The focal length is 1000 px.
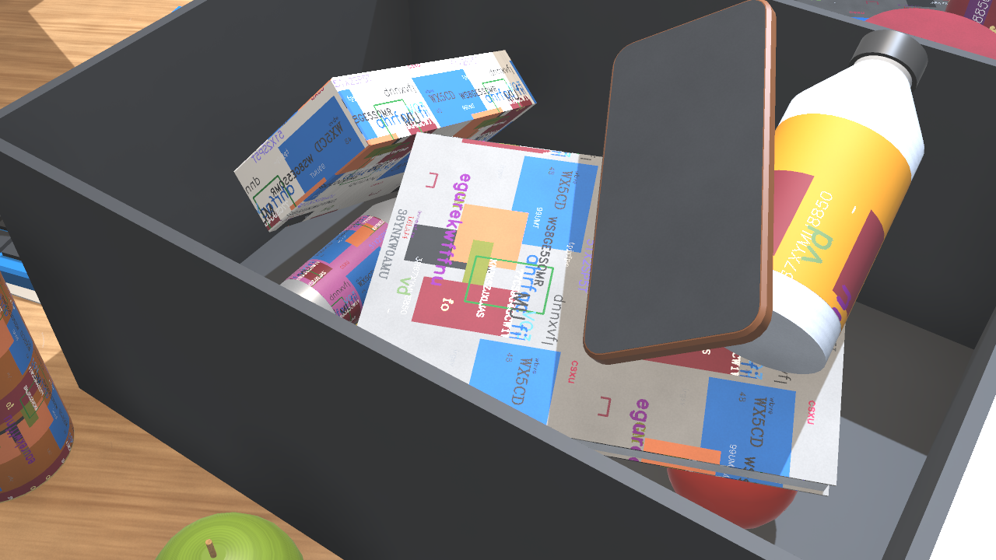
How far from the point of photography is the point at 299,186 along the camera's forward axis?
50.1cm

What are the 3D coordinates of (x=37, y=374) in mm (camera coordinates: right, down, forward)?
(-217, 45, 473)

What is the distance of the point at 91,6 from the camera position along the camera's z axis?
2.745 feet

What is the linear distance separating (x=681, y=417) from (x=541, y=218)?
11.4 cm

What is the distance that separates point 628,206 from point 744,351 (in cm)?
7.7

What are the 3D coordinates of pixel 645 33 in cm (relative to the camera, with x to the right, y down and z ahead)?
(8.2, -13.7, 55.8)

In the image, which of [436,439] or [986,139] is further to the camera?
[986,139]

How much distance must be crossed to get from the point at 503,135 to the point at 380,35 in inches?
4.08

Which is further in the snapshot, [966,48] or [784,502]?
[966,48]

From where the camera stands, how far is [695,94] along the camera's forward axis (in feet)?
1.391

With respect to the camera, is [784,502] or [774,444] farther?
[784,502]

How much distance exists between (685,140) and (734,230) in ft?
0.179

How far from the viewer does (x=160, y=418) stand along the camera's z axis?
0.498 m

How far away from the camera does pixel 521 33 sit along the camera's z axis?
23.98 inches

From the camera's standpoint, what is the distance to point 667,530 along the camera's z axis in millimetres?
300

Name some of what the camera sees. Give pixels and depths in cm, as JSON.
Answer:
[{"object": "box", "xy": [376, 133], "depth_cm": 47.7}]

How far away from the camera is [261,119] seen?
57.2 cm

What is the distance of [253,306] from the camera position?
0.367 meters
